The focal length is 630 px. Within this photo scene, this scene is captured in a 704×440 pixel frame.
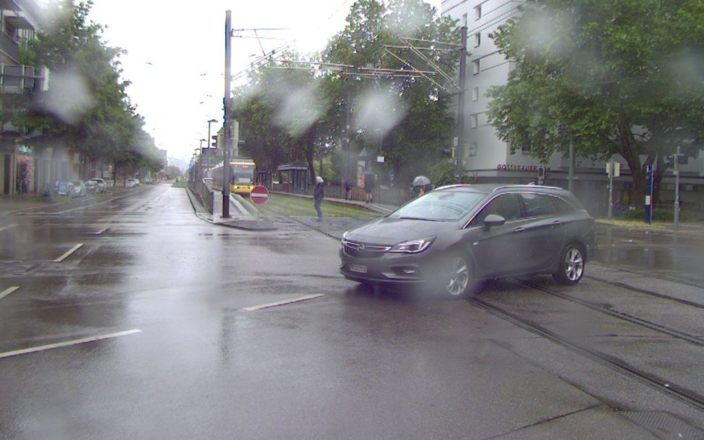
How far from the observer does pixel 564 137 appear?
2174 inches

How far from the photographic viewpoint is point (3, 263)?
408 inches

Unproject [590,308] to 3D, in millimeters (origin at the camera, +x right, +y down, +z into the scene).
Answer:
(2753, 986, 7804)

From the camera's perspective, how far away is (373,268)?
872 cm

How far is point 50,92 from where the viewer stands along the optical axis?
3799 cm

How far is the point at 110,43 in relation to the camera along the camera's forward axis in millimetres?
39904

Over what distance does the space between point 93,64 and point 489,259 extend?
118ft

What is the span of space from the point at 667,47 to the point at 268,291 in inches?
1226

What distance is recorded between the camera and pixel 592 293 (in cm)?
918

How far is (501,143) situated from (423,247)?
181ft

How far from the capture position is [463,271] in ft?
28.5

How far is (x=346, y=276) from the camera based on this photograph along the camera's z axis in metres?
8.72

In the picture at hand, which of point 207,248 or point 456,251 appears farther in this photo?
point 207,248

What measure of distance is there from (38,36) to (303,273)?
28.8 metres

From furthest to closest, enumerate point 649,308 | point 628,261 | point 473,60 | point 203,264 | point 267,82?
point 267,82, point 473,60, point 203,264, point 628,261, point 649,308

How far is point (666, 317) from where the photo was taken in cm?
747

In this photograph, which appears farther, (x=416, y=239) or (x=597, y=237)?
(x=597, y=237)

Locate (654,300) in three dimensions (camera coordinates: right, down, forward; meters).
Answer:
(3.77, 0.96, 8.52)

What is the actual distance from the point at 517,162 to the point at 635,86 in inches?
606

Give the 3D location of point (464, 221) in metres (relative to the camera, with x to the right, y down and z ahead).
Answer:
(1.50, 0.01, 8.72)

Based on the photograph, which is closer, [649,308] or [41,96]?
[649,308]

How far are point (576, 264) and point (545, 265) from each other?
0.70 meters

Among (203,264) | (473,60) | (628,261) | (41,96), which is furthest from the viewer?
(473,60)
